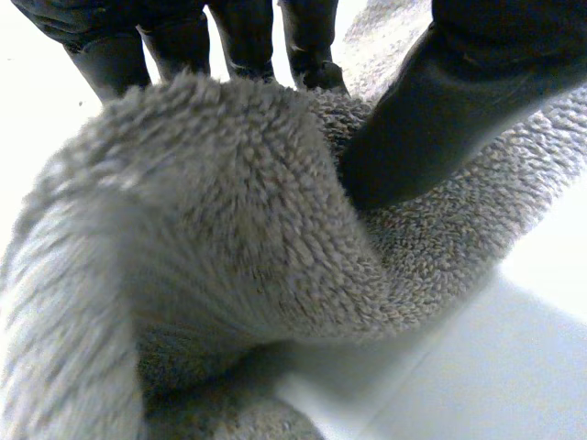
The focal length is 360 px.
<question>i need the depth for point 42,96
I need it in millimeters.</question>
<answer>Somewhere near 475mm.</answer>
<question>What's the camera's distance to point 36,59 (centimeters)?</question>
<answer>46.0cm, roughly.</answer>
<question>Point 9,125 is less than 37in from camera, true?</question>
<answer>yes</answer>
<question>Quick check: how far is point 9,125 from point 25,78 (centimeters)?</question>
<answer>They're about 6.4cm apart.</answer>
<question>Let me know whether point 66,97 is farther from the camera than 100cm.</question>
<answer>no</answer>
